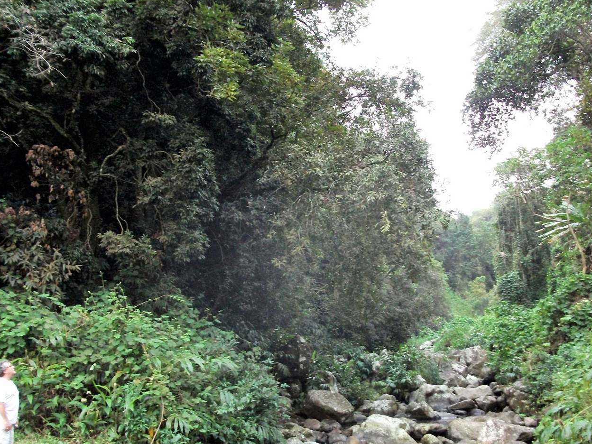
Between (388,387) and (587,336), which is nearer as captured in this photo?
(587,336)

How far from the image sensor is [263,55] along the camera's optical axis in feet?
34.3

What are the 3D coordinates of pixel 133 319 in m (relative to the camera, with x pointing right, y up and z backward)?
(-2.43, -1.46, -7.86)

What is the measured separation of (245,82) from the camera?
10.3 m

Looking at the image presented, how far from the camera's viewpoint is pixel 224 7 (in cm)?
979

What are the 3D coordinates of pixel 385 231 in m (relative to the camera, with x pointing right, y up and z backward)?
(1.88, -0.21, -10.90)

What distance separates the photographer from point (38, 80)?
920 cm

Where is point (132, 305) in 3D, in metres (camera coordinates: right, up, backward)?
(-3.06, -1.56, -9.84)

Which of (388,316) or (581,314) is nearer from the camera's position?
(581,314)

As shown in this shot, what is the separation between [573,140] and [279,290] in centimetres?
835

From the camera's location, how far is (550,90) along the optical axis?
14.5 metres

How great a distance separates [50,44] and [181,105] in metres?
2.83

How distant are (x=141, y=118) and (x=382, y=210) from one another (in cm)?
538

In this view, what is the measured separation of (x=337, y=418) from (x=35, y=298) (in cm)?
676

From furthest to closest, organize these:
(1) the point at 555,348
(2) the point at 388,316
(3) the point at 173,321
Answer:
(2) the point at 388,316 > (1) the point at 555,348 > (3) the point at 173,321

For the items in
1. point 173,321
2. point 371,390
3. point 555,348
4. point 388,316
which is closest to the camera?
point 173,321

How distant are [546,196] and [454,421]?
1236 cm

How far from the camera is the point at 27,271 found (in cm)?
851

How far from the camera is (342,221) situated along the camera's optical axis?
39.7 ft

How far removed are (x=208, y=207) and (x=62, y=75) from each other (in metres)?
3.47

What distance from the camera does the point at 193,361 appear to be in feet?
25.4

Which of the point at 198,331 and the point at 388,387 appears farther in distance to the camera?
the point at 388,387

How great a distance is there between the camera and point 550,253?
22.0 meters
